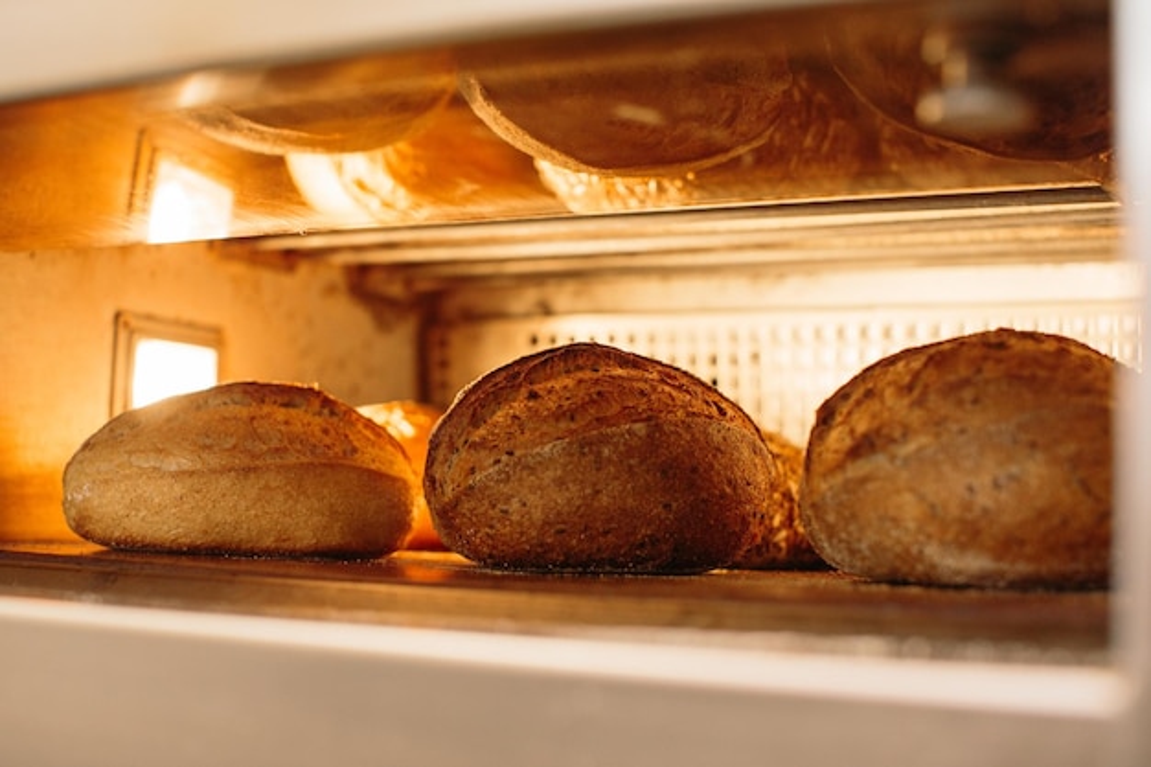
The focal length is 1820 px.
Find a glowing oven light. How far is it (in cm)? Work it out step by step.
Position in the image: (170, 370)
Edge pixels: (133, 377), (217, 359)
Size in pixels = √((217 - 133)² + (377 - 359)²) = 86 px
Real size ≈ 6.9 cm
Distance from the camera = focal length × real size / size in pixels = 1820 × 6.9 / 86 = 146.0 cm
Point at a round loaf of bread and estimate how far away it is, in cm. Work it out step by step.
Position in the image: (598, 466)
Edge pixels: (429, 458), (774, 473)
Size in pixels = √((774 - 429)² + (473 - 458)²) = 345 px
Real size ≈ 21.2 cm
Distance from the camera = focal length × real size / size in pixels = 1820 × 21.2 / 345 = 111.8 cm
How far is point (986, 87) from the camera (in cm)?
88.3
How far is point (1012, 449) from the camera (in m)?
0.936
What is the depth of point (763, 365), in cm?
155.2
